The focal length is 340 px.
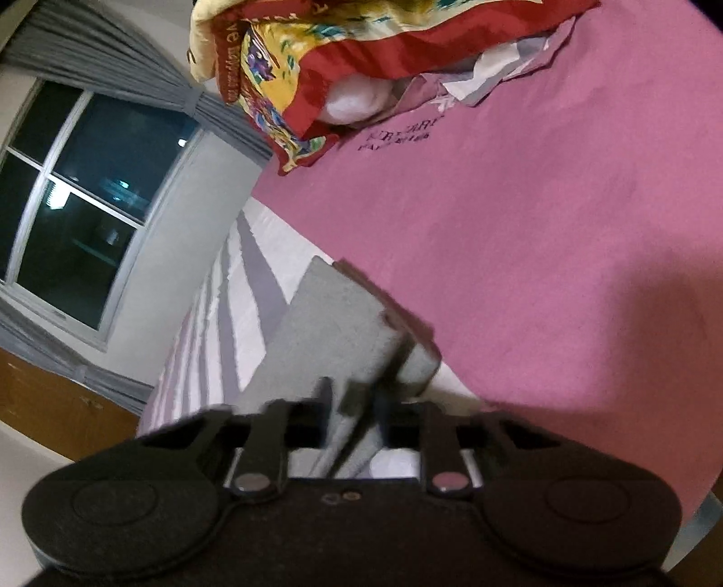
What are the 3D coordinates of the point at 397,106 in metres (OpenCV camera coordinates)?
(0.044, -0.225, 0.326)

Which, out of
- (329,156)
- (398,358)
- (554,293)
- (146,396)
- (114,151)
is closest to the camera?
(554,293)

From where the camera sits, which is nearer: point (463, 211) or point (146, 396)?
point (463, 211)

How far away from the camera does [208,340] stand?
578mm

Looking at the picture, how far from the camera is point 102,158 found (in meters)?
1.366

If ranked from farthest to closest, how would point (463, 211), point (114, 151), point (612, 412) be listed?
point (114, 151) > point (463, 211) > point (612, 412)

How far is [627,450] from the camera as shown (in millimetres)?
65

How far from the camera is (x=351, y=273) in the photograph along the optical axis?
0.788 ft

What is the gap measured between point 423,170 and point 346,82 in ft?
0.551

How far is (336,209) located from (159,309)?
182.5 cm

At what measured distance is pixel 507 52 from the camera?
19.2cm

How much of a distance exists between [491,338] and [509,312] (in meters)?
0.012

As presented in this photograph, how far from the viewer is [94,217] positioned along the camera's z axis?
145.6cm

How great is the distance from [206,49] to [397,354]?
0.596 meters

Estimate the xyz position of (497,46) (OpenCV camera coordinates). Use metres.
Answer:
(0.118, -0.221, 0.201)

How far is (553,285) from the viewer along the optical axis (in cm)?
11.1

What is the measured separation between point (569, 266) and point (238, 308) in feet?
1.463

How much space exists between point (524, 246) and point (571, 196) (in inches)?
1.28

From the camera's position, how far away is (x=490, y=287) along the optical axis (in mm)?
137

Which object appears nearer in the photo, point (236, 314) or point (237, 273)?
point (236, 314)

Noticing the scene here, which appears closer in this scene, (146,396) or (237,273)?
(237,273)

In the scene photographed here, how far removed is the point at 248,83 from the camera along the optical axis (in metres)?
0.483

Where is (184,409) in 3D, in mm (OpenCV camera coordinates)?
(-330, 194, 551)
